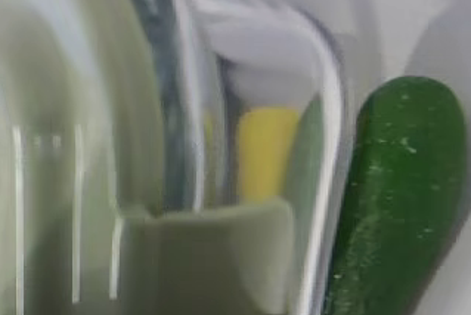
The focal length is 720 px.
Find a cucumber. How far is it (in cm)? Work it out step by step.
Location: (408, 160)
Edges: (341, 213), (451, 234)
Span in the image = √((451 − 341)² + (234 − 213)²) = 112 px
Physical span ≈ 3.7 cm
Distance from the camera = focal length × physical span / span in the image = 720 × 3.7 / 112 = 23.8 cm
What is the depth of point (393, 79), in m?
0.252
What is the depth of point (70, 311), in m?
0.100
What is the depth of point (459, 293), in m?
0.265
